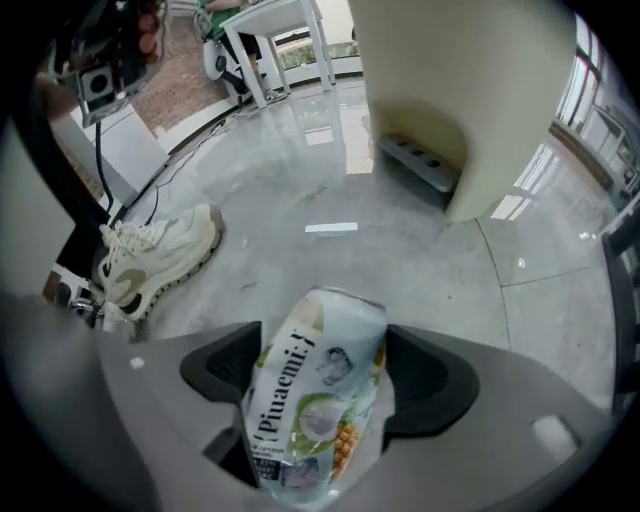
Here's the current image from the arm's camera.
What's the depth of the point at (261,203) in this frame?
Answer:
0.267 meters.
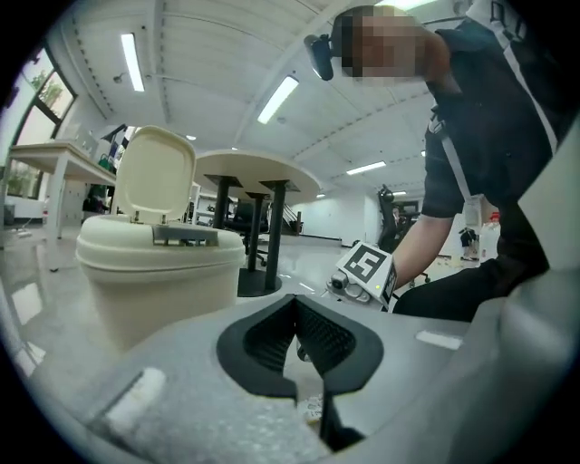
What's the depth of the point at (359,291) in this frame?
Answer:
0.178 meters.
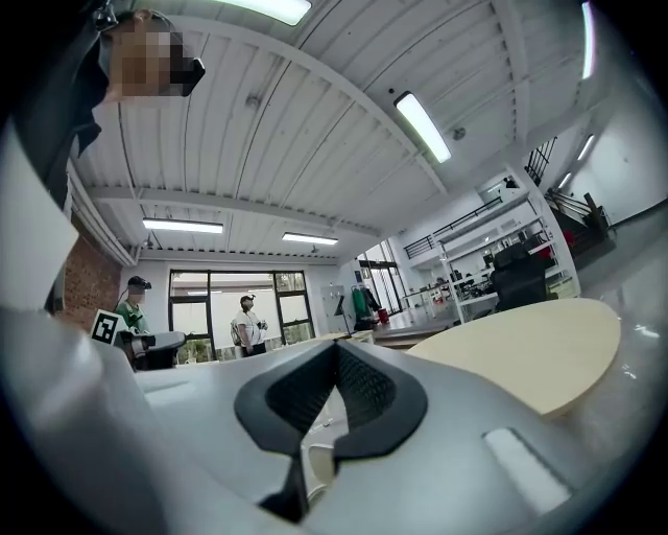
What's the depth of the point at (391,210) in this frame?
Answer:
3.244 meters.
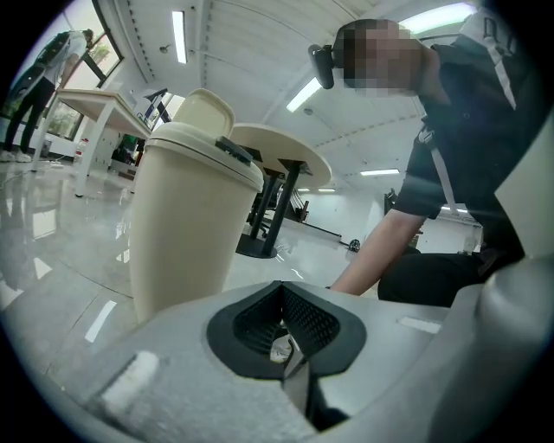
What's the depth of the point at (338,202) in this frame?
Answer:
5.845 meters.
